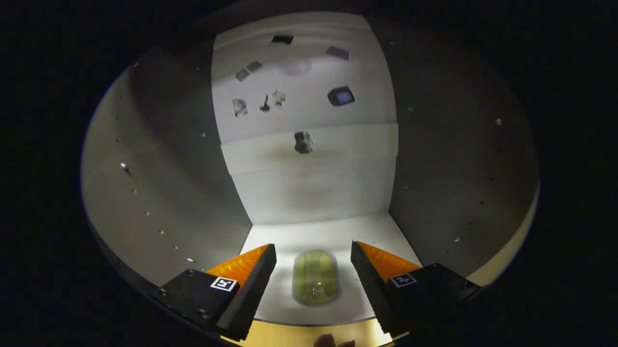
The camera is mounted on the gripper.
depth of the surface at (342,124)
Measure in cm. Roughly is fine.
around 26 cm

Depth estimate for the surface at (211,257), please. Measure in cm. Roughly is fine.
around 19 cm

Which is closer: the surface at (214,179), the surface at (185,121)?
the surface at (185,121)

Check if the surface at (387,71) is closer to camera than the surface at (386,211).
yes

